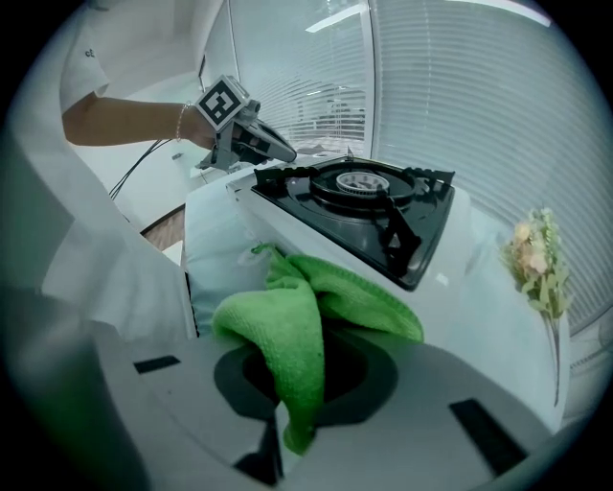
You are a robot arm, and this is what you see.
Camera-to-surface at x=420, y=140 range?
Roughly 31.1cm.

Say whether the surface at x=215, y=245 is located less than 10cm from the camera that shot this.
No.

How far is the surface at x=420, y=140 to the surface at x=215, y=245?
They're about 60.1cm apart.

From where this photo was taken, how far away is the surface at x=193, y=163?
The depth is 211.0cm.

